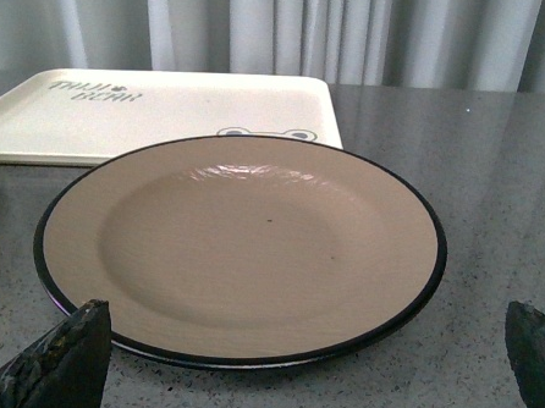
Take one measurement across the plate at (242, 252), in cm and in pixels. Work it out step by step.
True span ~ 20.6 cm
Edges: (34, 252), (445, 252)
Apparent span = 445 - 34 = 411 px
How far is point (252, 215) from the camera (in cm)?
33.1
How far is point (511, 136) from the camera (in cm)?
52.9
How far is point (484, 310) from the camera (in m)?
0.282
